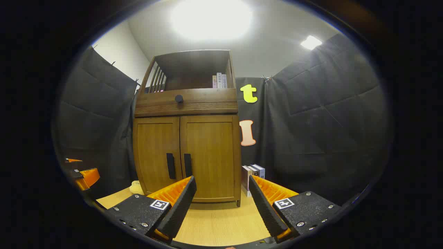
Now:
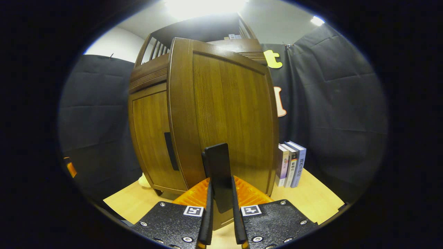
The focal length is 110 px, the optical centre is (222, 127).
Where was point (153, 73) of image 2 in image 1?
[158, 106]
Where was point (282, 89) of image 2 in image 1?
[254, 121]
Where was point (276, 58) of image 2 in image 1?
[253, 92]
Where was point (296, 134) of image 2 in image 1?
[264, 158]
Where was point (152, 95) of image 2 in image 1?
[156, 124]
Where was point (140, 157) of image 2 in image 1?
[139, 169]
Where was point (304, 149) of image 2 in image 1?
[263, 169]
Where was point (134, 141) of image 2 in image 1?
[135, 156]
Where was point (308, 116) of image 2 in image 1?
[274, 144]
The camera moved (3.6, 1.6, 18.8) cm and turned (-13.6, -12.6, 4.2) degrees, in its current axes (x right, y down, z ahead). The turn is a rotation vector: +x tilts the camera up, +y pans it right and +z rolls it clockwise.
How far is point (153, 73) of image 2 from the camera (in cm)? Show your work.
In image 1: (158, 106)
Lens distortion: too large to triangulate
Estimated depth ≈ 30.9 cm
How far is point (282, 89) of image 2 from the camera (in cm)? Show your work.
In image 1: (254, 121)
Lens distortion: too large to triangulate
Estimated depth ≈ 87.0 cm
